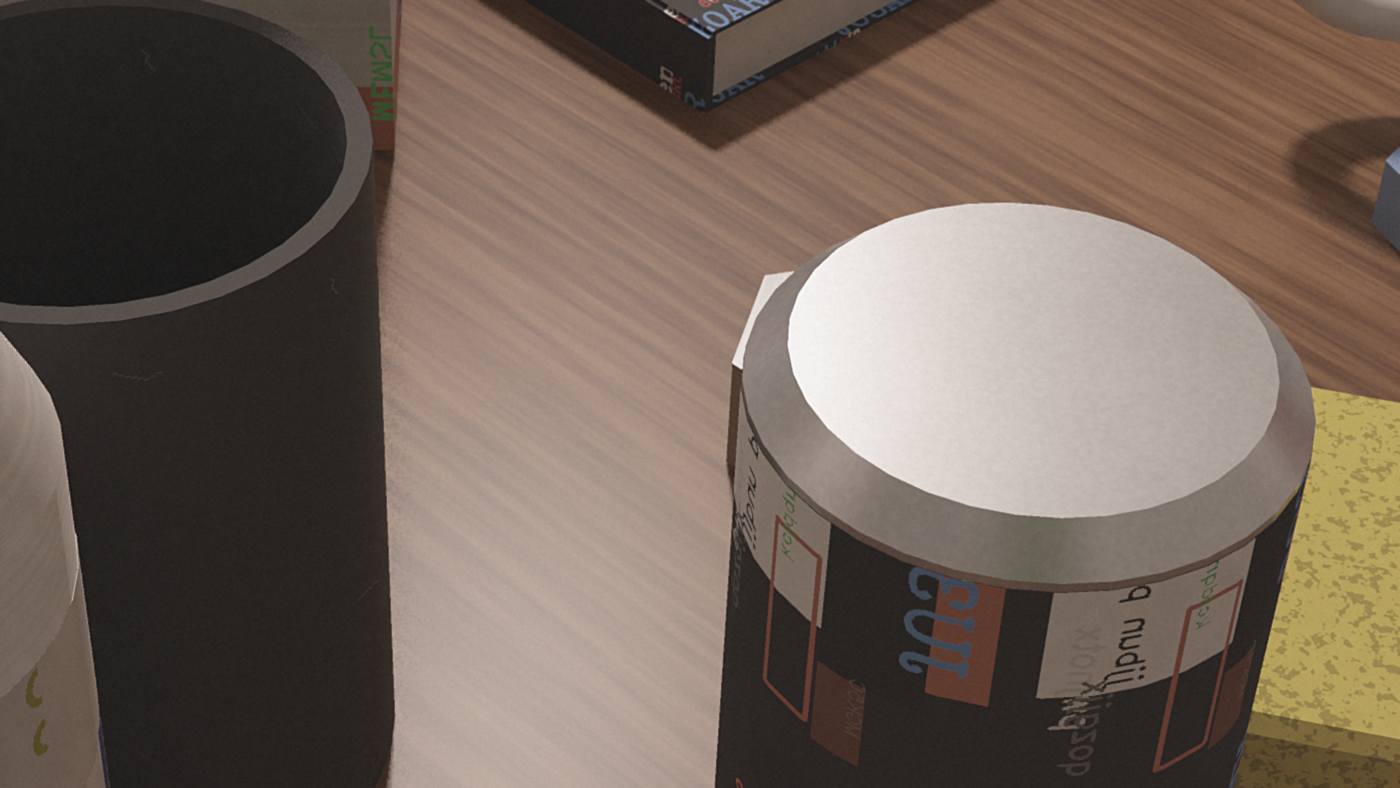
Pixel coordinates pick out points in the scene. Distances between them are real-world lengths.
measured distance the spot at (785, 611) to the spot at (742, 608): 0.011 meters
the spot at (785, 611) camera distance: 0.269 meters
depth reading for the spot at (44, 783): 0.298 meters
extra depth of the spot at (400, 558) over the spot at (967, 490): 0.183 meters
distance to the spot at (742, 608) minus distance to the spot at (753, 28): -0.249 meters
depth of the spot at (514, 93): 0.529 meters
